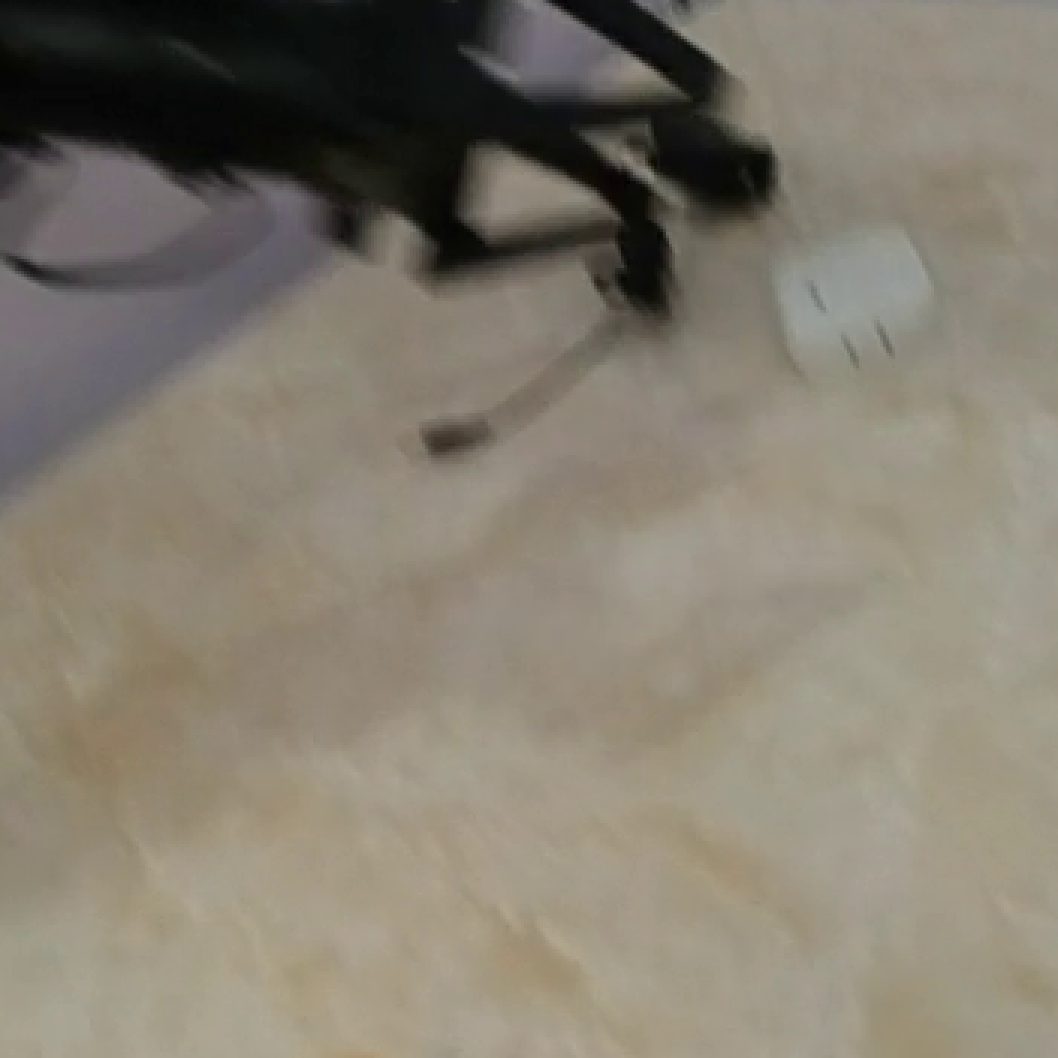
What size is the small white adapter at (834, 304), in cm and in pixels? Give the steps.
True size: about 5.5 cm
Endpoints: (782, 316), (929, 283)
Size in the image = sqrt((929 - 782)^2 + (316 - 283)^2) = 151 px
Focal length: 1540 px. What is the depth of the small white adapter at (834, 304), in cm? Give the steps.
Depth = focal length * true size / size in the image = 1540 * 5.5 / 151 = 56.1 cm
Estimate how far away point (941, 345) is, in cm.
53.3
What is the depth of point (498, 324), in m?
0.67
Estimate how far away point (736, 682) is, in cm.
44.2
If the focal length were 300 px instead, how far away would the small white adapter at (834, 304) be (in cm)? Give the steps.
Depth = focal length * true size / size in the image = 300 * 5.5 / 151 = 10.9 cm
